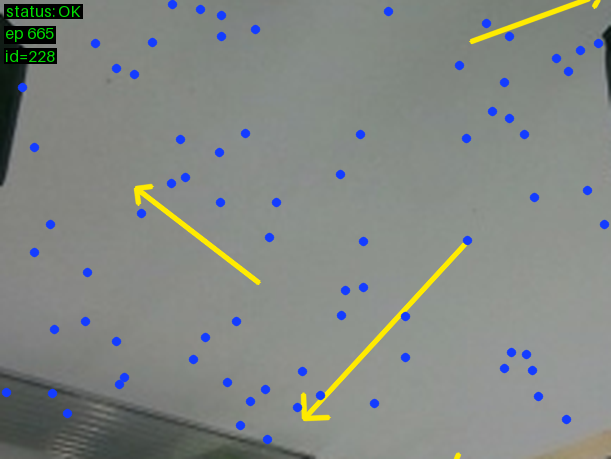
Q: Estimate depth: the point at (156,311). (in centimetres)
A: Approx. 29.6 centimetres.
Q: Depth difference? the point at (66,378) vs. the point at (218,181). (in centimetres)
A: Approx. 12.2 centimetres.
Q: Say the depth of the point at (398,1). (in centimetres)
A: Approx. 16.9 centimetres.
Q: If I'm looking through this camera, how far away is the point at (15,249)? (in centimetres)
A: Approx. 26.6 centimetres.
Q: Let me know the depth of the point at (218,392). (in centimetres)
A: Approx. 35.4 centimetres.
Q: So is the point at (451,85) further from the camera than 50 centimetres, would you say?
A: No.
